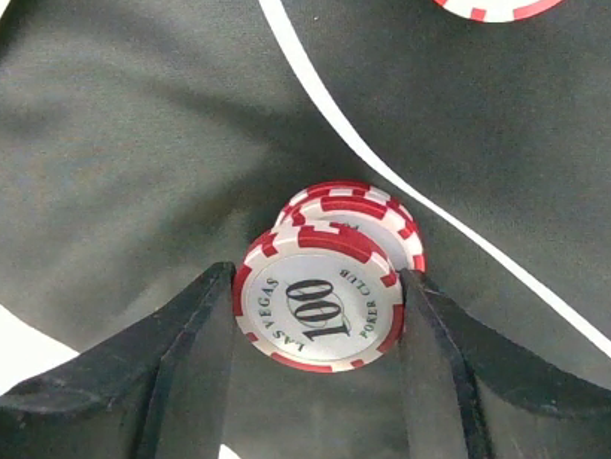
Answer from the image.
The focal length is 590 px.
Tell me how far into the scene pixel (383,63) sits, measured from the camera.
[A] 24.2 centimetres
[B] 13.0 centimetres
[B]
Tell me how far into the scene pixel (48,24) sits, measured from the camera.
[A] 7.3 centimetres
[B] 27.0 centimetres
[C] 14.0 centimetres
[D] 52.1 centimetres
[C]
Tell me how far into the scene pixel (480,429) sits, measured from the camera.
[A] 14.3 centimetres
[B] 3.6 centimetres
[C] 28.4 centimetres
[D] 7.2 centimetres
[D]
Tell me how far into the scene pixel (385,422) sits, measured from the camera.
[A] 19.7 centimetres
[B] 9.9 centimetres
[A]
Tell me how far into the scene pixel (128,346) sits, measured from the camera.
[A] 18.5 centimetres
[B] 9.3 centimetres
[B]
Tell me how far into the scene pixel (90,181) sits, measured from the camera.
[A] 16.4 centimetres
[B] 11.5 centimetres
[A]
